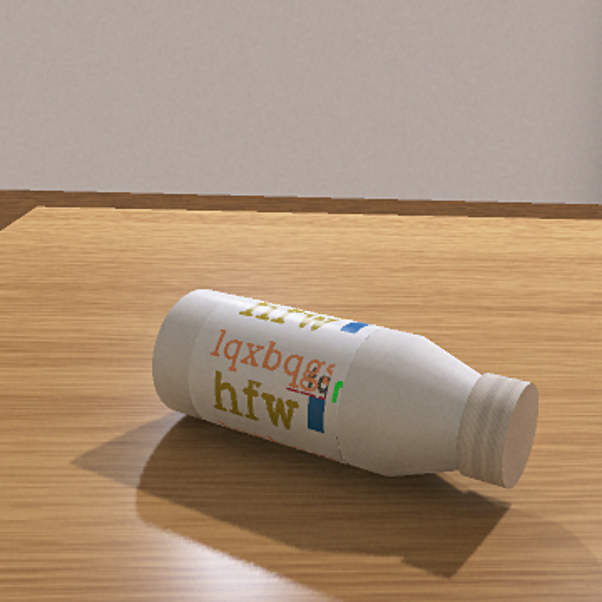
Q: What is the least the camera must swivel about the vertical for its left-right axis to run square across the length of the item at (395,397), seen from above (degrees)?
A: 58 degrees
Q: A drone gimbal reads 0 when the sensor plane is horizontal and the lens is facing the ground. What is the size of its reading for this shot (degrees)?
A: 73 degrees
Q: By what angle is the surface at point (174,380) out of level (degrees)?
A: 85 degrees
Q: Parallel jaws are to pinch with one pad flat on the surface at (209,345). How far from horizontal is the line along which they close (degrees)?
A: 34 degrees
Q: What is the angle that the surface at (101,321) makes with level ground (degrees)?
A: 0 degrees
